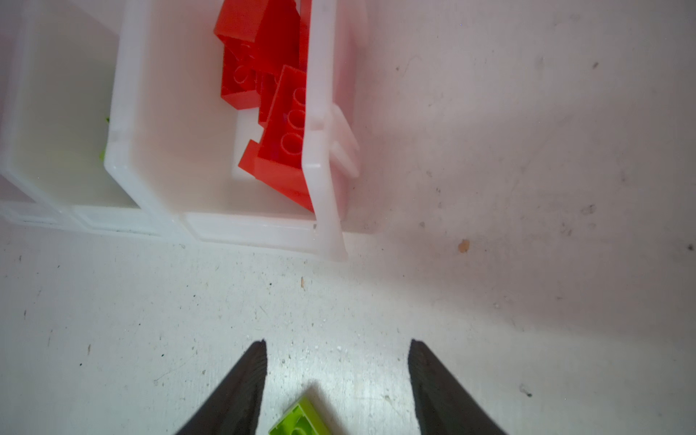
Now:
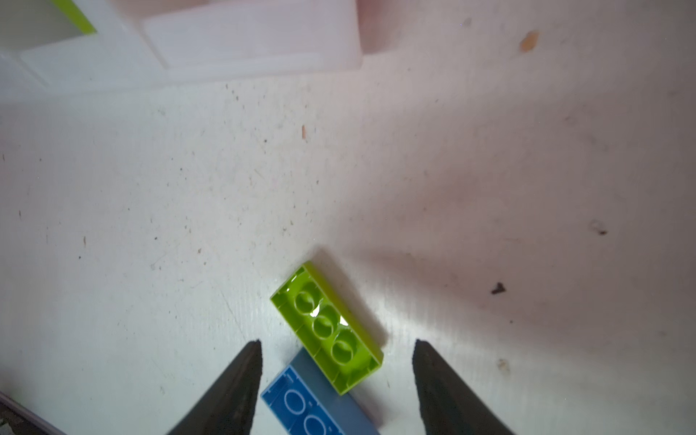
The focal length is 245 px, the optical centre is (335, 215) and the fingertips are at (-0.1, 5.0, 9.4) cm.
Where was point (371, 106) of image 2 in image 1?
[355, 271]
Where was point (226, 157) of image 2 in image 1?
[235, 292]
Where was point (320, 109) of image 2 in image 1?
[316, 266]
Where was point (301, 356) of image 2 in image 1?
out of view
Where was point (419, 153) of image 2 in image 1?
[392, 313]
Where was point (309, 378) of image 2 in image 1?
out of view
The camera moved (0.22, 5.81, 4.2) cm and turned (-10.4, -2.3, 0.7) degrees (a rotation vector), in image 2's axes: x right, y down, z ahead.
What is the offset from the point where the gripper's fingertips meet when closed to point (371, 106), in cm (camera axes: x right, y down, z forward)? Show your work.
Same point in image 1: (355, 271)
Lens distortion: small, but non-square pixels can throw off triangulation
Depth by eye ≈ 12.7 cm
Right of the camera ≈ 1.9 cm
Down from the camera ≈ -5.3 cm
From the fingertips = (right, down, depth) − fingertips = (1.9, -5.3, 12.7) − (-0.1, 5.0, 9.4) = (2.0, -10.3, 3.3) cm
Between the fingers? no
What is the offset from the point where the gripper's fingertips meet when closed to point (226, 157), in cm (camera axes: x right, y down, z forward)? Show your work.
Same point in image 1: (235, 292)
Lens distortion: small, but non-square pixels can throw off triangulation
Depth by eye ≈ 16.3 cm
Right of the camera ≈ -7.2 cm
Down from the camera ≈ -3.6 cm
From the fingertips = (right, down, depth) − fingertips = (-7.2, -3.6, 16.3) − (-0.1, 5.0, 9.4) = (-7.1, -8.6, 6.9) cm
Between the fingers? no
